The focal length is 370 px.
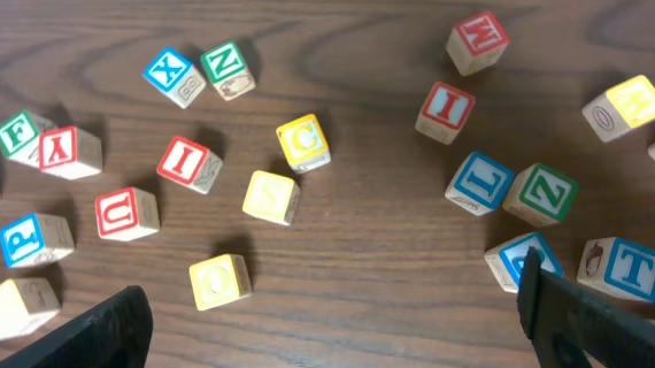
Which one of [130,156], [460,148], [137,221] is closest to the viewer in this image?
[137,221]

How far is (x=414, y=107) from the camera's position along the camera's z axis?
0.293m

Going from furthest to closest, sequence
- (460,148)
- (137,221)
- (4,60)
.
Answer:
(4,60) > (460,148) > (137,221)

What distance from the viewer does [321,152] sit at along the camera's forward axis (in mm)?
261

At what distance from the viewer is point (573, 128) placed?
277 millimetres

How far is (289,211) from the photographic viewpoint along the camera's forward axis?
10.30 inches

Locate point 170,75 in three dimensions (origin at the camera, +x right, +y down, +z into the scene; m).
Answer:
(-0.121, -0.084, 0.285)

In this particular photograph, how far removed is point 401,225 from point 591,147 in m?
0.152

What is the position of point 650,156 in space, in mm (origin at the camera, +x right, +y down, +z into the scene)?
(234, -20, 267)

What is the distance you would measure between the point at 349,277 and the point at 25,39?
369 mm

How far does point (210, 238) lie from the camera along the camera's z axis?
0.285 m

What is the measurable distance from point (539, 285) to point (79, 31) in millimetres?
412

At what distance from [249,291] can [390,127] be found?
0.162m

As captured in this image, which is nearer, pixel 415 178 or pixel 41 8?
pixel 415 178

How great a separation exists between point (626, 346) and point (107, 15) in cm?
42.1

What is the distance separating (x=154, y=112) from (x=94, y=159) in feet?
0.197

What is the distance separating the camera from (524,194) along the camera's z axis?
0.240 m

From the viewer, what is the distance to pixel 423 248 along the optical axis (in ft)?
0.880

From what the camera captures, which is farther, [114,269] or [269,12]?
[269,12]

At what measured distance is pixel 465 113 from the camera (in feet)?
0.842

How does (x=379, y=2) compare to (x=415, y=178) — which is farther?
(x=379, y=2)

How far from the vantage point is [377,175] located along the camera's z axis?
28.3cm

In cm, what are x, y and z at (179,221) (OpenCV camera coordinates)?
(-11.5, 2.9, 29.0)
